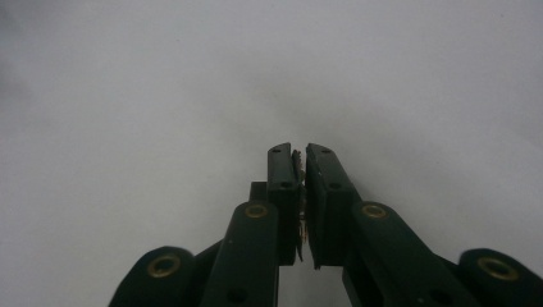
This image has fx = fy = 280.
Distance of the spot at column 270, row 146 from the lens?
14.0 cm
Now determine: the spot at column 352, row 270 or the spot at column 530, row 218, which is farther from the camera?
the spot at column 530, row 218
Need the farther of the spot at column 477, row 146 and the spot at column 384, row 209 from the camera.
the spot at column 477, row 146
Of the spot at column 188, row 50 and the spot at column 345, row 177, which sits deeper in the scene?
the spot at column 188, row 50
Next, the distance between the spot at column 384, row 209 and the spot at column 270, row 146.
7.6 cm
